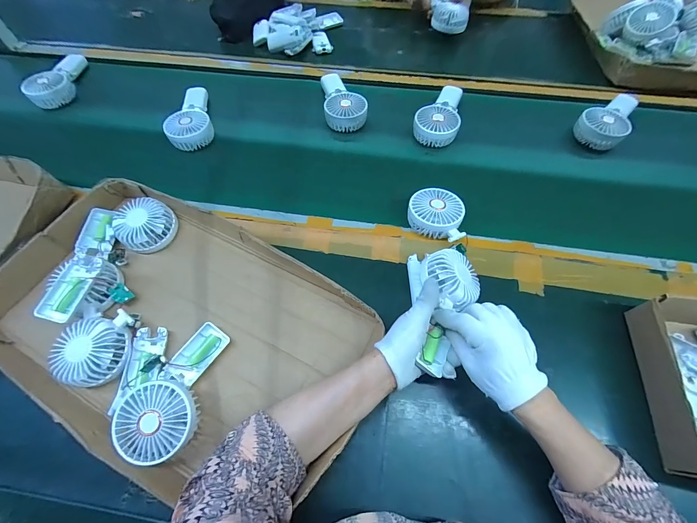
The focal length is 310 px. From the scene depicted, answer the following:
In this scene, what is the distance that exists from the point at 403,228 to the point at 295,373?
28.6 cm

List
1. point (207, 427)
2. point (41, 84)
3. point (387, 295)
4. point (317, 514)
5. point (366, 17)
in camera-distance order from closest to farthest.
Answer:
point (317, 514) → point (207, 427) → point (387, 295) → point (41, 84) → point (366, 17)

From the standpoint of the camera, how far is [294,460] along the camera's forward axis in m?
0.329

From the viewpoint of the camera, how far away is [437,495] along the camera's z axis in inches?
14.37

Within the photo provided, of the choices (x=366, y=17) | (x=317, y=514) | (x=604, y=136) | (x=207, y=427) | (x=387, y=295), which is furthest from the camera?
(x=366, y=17)

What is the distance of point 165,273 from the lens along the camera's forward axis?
50.9cm

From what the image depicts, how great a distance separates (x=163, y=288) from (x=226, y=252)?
0.109m

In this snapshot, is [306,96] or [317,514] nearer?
[317,514]

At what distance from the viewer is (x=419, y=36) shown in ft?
2.831

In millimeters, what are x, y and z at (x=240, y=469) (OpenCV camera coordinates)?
(-103, 197, 297)

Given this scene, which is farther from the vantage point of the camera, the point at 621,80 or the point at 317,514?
the point at 621,80

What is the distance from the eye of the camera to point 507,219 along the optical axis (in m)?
0.716

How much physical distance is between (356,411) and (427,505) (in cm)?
13.9

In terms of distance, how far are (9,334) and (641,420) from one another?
87.7 centimetres

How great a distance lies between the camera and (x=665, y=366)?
37.6cm

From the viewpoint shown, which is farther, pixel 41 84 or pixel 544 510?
pixel 41 84

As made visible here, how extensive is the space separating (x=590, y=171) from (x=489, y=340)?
0.588 metres

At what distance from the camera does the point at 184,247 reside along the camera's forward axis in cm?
52.6

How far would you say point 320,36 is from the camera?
0.815 metres

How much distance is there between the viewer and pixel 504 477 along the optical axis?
37.8 cm

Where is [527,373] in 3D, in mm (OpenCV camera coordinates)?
(183, 115, 321)

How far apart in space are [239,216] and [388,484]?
1.485 feet

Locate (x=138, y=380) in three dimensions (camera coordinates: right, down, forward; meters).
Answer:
(-0.279, 0.157, 0.416)
